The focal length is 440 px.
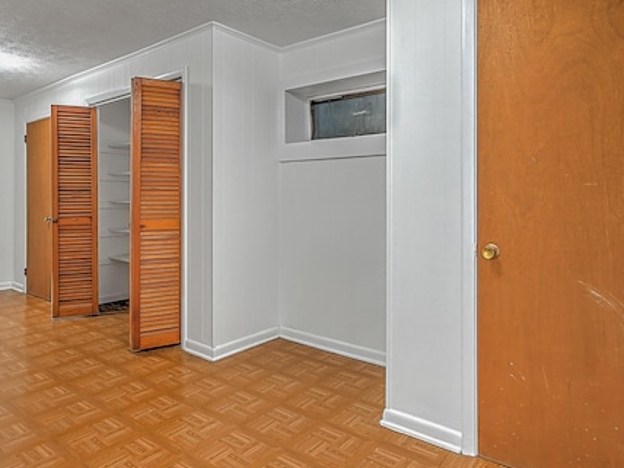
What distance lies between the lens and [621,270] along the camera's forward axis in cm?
165

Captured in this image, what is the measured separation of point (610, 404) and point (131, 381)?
102 inches

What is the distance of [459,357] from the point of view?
208 cm

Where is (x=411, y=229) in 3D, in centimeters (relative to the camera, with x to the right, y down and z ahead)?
(50, -3, 221)

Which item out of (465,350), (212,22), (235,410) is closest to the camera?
(465,350)

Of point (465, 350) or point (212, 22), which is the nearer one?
point (465, 350)

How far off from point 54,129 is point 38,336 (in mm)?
1913

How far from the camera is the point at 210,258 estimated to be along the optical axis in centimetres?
329

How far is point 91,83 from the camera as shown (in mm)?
4376

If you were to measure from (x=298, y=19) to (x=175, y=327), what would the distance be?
2.48 meters

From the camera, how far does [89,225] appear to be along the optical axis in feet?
14.9

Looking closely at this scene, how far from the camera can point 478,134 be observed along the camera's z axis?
1.97m

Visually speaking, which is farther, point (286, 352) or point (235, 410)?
point (286, 352)

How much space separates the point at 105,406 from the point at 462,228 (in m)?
2.17

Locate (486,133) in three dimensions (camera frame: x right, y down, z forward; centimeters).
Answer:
(78, -45, 195)

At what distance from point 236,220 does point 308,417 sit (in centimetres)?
156

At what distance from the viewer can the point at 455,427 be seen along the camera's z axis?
2115 millimetres

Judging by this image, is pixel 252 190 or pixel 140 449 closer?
pixel 140 449

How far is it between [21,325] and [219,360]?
84.8 inches

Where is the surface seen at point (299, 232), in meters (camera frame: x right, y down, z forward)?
(-0.10, -0.02, 3.63)

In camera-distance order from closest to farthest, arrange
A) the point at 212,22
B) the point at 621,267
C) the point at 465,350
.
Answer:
the point at 621,267
the point at 465,350
the point at 212,22

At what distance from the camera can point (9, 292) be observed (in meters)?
5.58

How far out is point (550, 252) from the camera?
1.81 meters
